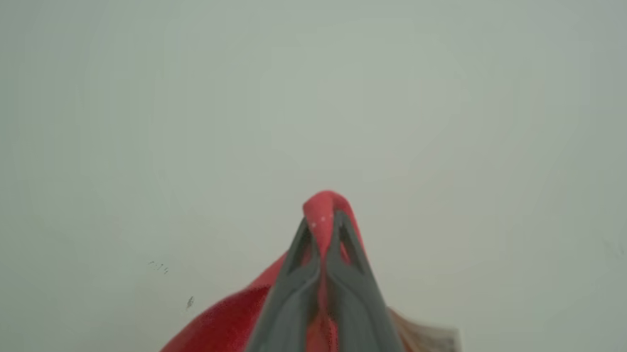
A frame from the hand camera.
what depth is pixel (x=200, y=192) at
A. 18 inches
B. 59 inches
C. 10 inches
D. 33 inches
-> C
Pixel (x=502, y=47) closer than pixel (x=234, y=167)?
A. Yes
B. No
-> B
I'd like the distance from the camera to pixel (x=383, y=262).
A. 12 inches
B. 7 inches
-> A
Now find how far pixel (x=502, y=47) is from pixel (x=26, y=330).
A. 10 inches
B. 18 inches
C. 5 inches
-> B
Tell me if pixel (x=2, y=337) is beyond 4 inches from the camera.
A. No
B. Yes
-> B
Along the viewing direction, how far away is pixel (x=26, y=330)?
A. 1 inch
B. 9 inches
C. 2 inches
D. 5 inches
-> B
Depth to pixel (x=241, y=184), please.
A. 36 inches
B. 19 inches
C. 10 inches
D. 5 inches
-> C
